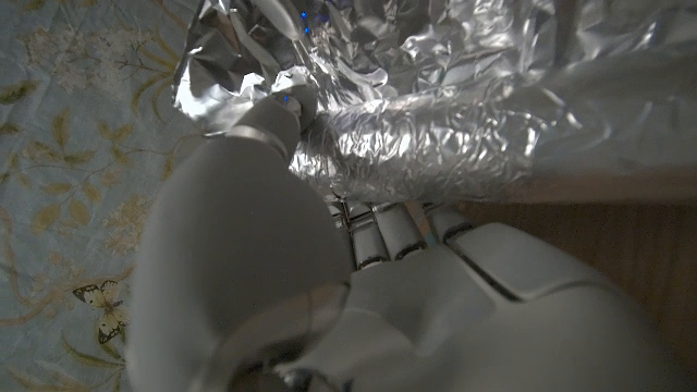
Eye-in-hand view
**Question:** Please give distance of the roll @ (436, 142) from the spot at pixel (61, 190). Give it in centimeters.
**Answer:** 50.1 cm.

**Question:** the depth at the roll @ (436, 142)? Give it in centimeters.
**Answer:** 8.0 cm.

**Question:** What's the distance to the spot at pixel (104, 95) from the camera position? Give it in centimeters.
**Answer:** 36.5 cm.

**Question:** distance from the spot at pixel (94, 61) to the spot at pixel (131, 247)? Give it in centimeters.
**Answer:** 26.3 cm.

